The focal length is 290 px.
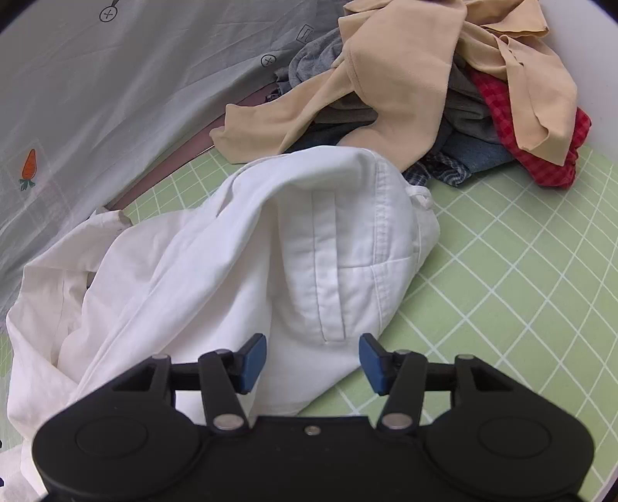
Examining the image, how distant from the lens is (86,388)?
5.67 inches

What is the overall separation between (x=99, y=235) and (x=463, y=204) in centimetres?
39.3

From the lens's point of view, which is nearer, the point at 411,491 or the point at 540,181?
the point at 411,491

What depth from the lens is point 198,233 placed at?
0.609ft

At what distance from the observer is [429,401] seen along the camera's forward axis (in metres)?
0.18

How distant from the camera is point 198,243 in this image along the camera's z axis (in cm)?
17.5

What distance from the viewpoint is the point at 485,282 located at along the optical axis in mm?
220

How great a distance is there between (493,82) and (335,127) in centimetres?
20.4

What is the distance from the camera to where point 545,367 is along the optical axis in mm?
167

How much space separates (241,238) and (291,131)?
0.21 m

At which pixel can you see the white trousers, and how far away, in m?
[309,239], 0.189 m

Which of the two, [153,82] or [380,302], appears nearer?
[380,302]

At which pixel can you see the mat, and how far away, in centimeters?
(522, 278), 21.3 centimeters

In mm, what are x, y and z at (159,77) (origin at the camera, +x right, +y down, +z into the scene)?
(-246, -301, 332)

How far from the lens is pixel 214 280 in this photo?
0.528 feet

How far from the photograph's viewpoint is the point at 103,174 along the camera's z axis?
0.37 m

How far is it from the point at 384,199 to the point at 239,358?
0.497 ft

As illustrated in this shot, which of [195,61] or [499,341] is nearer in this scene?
[499,341]

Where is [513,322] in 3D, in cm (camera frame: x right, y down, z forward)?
(16.4, 4.5, 19.5)
